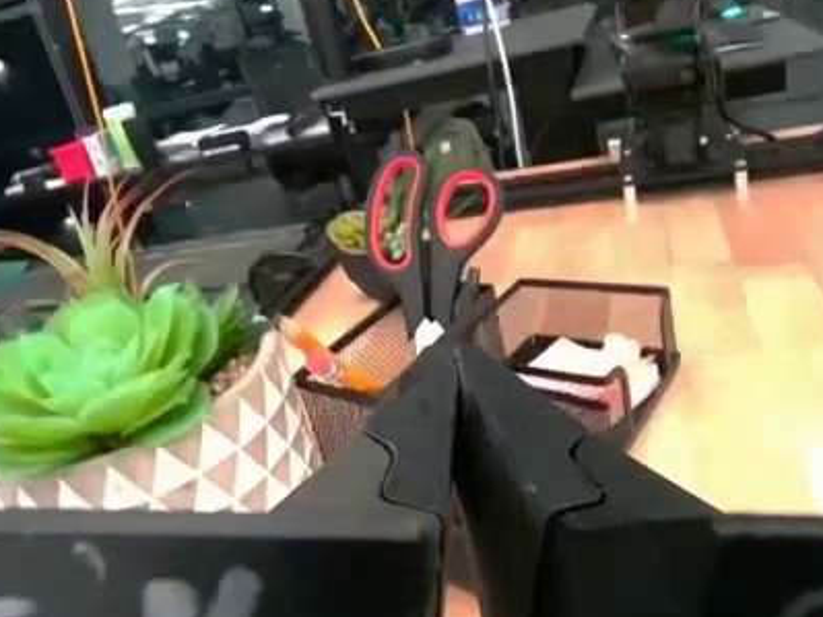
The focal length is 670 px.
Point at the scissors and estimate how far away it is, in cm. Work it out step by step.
Pixel: (436, 287)
Endpoints: (408, 332), (439, 185)
Size in pixels = sqrt((439 - 408)^2 + (332 - 185)^2) = 150 px
True size: about 8.0 cm
Distance = focal length * true size / size in pixels = 670 * 8.0 / 150 = 35.7 cm
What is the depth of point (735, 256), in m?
0.529
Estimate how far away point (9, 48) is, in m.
3.870
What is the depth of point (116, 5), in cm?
362.3
